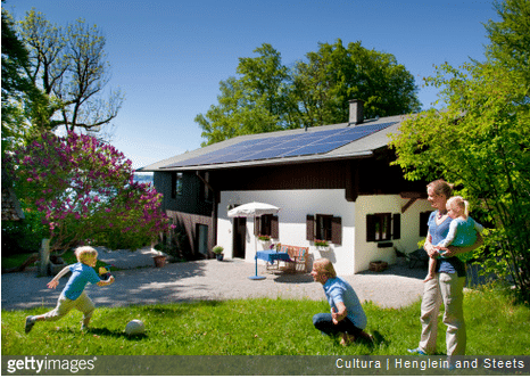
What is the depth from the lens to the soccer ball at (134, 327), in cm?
549.2
